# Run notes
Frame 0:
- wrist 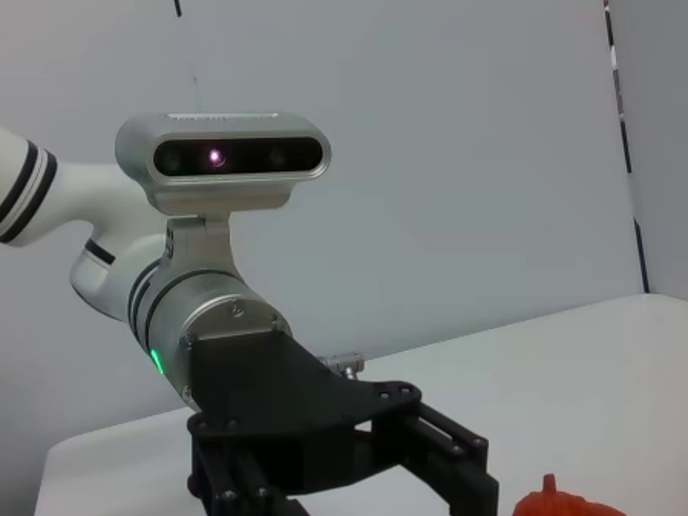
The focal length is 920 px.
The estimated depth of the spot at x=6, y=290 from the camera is 82.0 centimeters.
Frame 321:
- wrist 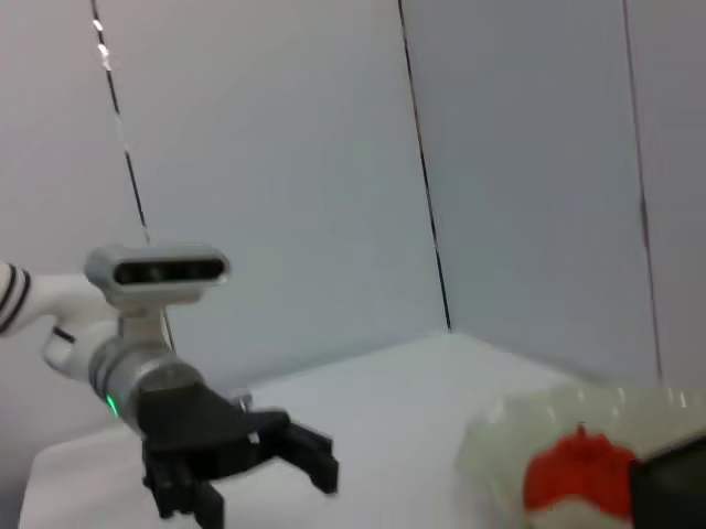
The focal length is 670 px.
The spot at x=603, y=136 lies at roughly 64.4 centimeters from the camera.
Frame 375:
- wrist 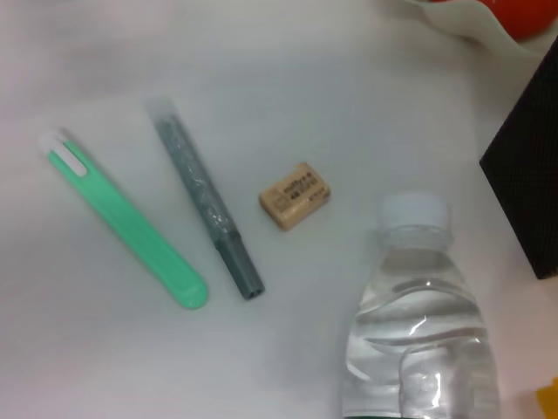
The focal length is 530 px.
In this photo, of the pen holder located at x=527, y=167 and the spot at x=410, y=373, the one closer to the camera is the spot at x=410, y=373.
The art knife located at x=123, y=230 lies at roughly 26.2 centimeters from the camera.
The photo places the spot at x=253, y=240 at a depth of 26.8 centimeters.
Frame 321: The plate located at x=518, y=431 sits 57.9 centimeters from the camera.
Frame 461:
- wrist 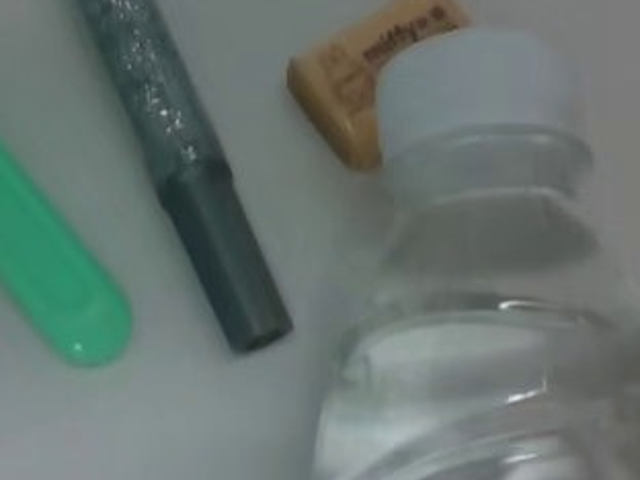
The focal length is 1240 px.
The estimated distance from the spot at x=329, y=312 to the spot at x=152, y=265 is 3.2 centimeters.
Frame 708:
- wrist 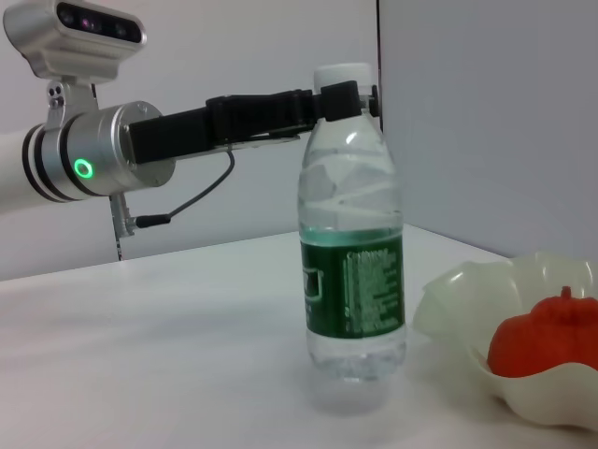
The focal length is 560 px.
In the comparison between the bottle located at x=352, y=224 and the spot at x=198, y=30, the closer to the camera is the bottle located at x=352, y=224.
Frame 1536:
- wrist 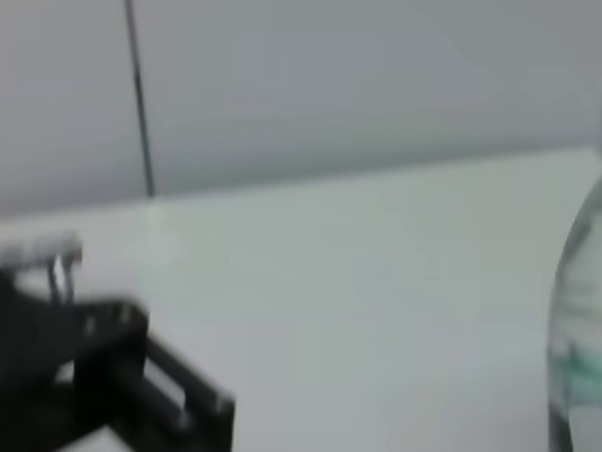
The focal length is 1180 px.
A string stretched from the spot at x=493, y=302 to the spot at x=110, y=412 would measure 33.7 centimeters.
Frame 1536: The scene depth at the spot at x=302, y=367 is 55.4 centimeters.
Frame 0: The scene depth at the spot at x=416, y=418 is 35.7 centimeters.
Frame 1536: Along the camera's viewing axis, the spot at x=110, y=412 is 29.3 centimeters out.
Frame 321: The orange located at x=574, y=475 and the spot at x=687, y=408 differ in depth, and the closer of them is the orange located at x=574, y=475.
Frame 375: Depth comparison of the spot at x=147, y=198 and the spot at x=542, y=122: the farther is the spot at x=147, y=198.
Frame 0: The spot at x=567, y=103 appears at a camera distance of 89.3 centimeters.
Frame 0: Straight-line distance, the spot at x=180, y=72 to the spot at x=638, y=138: 43.5 centimeters.
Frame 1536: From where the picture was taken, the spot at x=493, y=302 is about 59.8 centimeters away.
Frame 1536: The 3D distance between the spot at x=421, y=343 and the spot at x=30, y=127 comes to 32.2 centimeters.
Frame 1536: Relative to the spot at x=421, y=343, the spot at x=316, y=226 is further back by 13.9 centimeters.
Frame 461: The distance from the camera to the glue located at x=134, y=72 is 21.7 centimeters.
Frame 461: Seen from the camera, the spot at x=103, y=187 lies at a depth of 22.0 centimeters.
